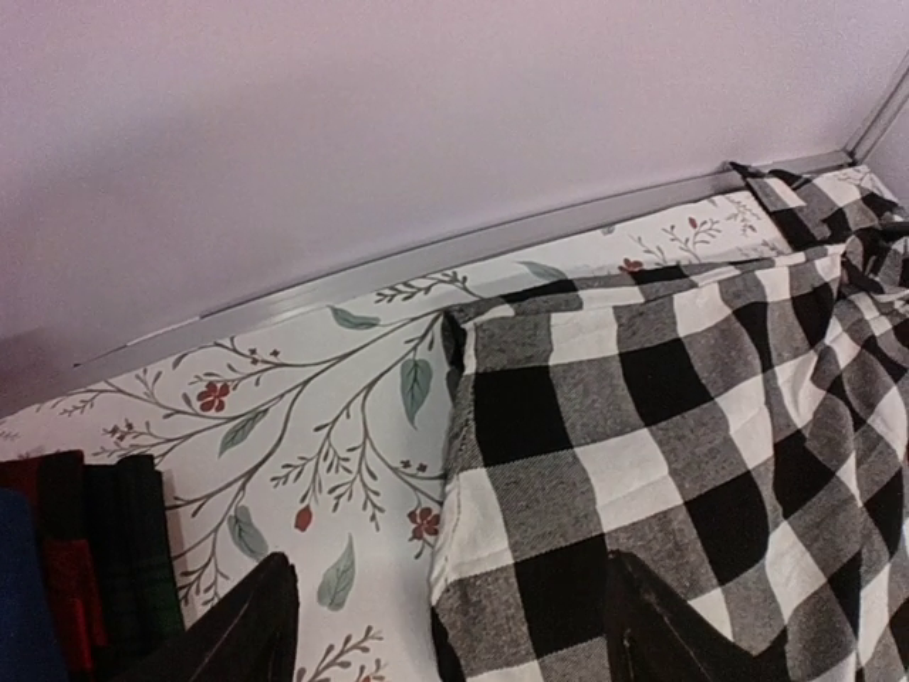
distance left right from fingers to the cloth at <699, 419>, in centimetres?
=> right by 11.5 centimetres
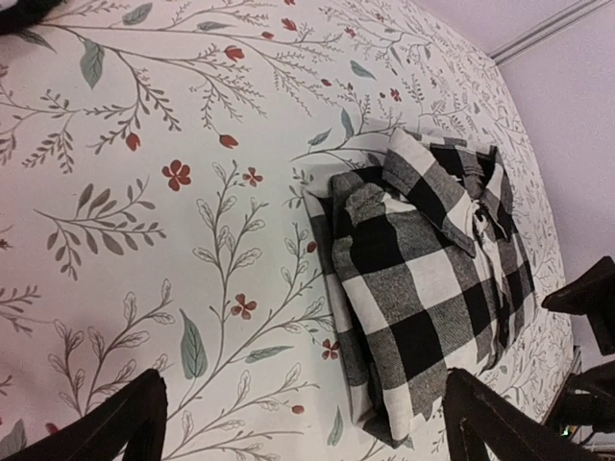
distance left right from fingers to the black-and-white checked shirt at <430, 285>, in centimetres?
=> right by 8.3 centimetres
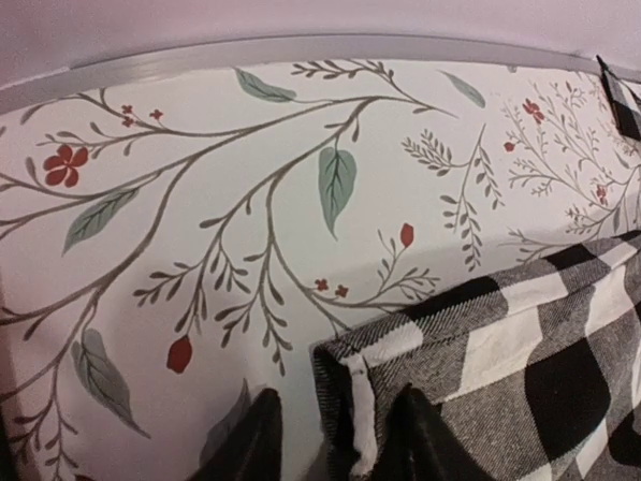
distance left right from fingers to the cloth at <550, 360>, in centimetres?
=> right by 8.3 centimetres
